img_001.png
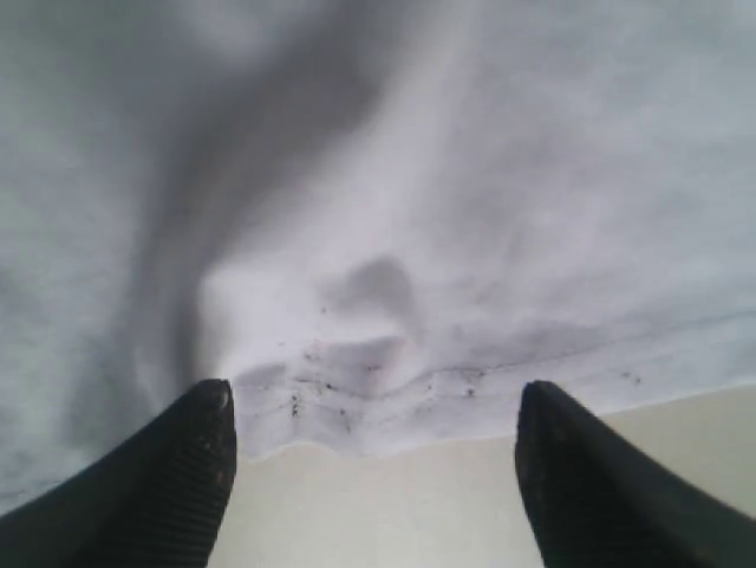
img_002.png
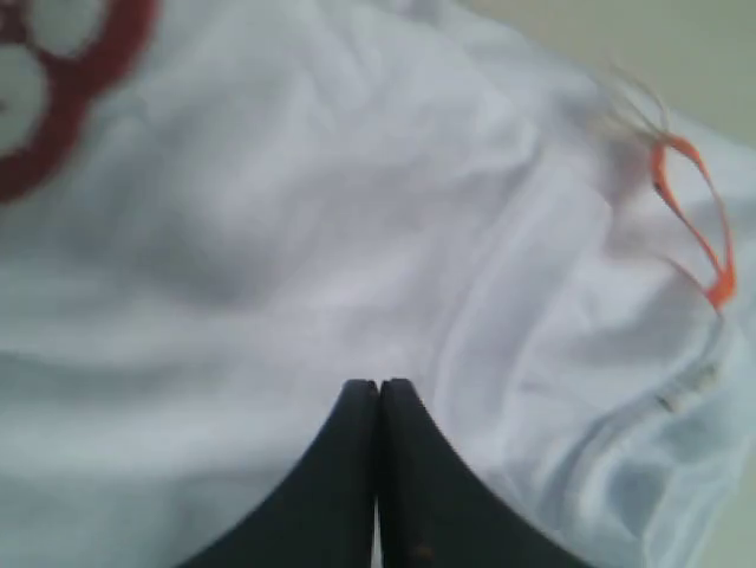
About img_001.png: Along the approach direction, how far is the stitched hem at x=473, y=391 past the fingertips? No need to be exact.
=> 30 mm
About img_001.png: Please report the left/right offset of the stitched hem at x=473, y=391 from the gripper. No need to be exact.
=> Right by 26 mm
